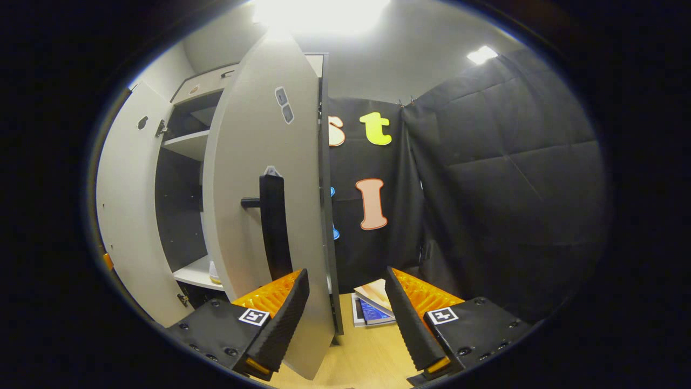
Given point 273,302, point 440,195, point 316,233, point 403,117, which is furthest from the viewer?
point 403,117

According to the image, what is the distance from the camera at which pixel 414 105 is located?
3.147 feet

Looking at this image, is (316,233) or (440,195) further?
(440,195)

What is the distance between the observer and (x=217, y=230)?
9.8 centimetres

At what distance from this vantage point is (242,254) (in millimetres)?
119

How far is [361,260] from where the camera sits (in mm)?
898

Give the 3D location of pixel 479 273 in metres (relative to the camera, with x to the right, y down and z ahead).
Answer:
(0.592, 0.378, 0.527)

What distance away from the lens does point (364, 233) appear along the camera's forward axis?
0.92 metres

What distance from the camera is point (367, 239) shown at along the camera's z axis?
918mm

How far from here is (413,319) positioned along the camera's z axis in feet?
0.21

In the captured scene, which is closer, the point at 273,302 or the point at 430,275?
the point at 273,302

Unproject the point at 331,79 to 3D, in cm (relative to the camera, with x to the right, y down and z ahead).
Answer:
(-12.0, -106.8, 105.1)

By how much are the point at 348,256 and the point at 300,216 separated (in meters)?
0.72

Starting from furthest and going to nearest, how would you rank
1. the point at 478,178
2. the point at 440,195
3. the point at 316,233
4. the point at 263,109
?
the point at 440,195 > the point at 478,178 > the point at 316,233 > the point at 263,109

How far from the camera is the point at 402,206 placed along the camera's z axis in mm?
980

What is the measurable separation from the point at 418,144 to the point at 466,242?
699mm

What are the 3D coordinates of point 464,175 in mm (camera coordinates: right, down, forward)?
(521, -118, 629)

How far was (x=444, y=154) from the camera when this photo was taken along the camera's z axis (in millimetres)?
744

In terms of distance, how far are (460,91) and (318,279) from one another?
102.2cm

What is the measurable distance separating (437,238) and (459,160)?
0.52 metres

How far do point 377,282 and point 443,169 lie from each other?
0.71 m

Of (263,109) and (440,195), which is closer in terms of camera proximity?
(263,109)

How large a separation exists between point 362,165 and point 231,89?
0.90 meters
